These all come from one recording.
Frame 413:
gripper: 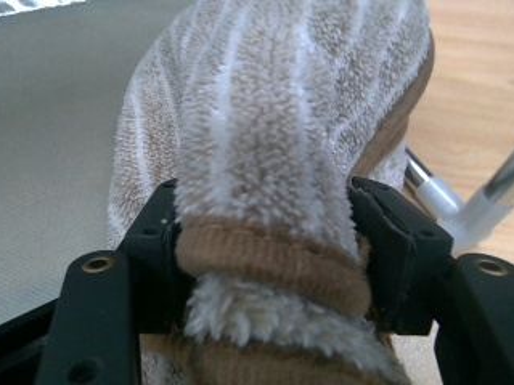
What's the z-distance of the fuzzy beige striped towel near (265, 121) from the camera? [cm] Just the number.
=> 8.2
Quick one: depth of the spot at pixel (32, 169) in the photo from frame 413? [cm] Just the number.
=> 15.1
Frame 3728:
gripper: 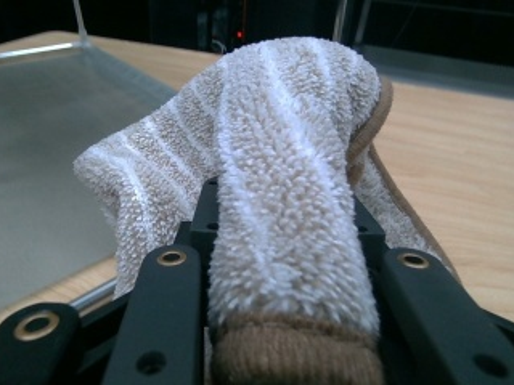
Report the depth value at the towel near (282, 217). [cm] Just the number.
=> 7.3
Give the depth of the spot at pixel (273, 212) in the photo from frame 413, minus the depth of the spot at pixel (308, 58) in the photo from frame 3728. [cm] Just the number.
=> -3.6
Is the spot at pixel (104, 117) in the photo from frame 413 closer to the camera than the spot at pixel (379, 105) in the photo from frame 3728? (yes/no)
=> no
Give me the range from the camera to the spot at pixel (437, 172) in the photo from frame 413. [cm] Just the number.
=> 15.5
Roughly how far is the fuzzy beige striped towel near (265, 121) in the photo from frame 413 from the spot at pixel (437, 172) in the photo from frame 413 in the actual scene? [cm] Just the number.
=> 10.7
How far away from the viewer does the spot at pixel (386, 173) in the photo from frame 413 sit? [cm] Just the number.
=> 13.3
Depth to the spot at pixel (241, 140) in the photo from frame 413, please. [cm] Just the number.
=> 7.9
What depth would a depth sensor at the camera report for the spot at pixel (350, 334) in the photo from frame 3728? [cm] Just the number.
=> 6.0
